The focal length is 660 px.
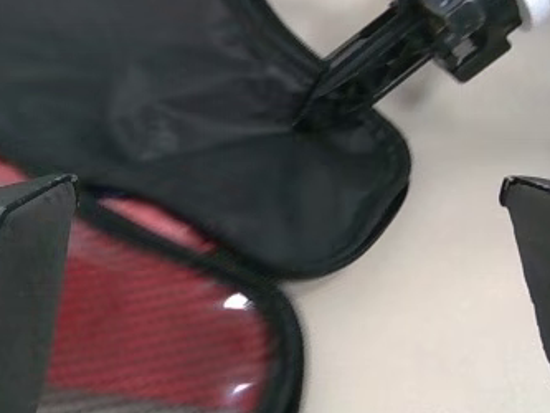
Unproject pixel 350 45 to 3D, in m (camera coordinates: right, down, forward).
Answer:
(0.034, -0.073, 0.292)

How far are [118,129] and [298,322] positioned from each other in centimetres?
12.2

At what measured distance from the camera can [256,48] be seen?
338 mm

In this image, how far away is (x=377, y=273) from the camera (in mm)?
257

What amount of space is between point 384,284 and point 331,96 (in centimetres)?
9.1

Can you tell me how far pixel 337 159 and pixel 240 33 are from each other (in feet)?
0.32

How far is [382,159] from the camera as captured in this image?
295 millimetres

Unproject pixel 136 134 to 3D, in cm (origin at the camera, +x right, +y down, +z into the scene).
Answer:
(-6.2, -3.2, 28.4)

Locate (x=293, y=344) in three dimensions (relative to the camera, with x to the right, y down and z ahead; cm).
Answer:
(0.6, 4.4, 21.4)

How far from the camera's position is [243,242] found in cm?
24.6

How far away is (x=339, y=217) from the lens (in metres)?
0.27

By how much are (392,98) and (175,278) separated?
16.8cm

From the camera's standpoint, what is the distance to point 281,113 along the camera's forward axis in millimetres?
311

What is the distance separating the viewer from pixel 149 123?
291mm

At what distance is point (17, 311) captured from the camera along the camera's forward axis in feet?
0.25

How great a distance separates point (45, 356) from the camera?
88mm

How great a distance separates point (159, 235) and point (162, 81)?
0.10 meters
